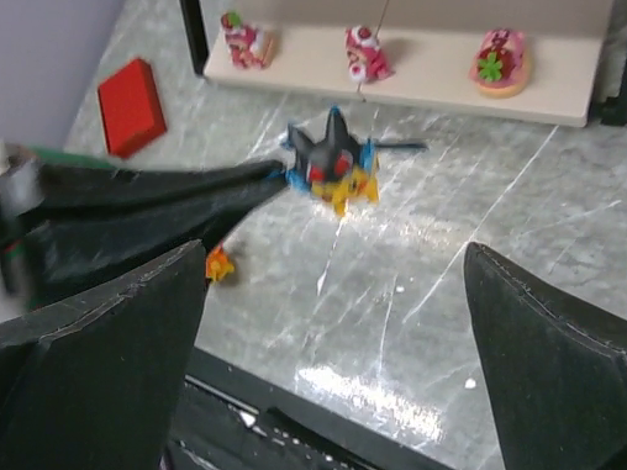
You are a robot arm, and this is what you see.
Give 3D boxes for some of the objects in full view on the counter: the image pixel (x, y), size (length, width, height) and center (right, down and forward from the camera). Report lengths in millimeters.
- orange toy figurine: [501, 68], [61, 43, 84], [180, -153, 429] mm
- orange toy figurine: [248, 46], [43, 39, 96], [-76, -225, 574] mm

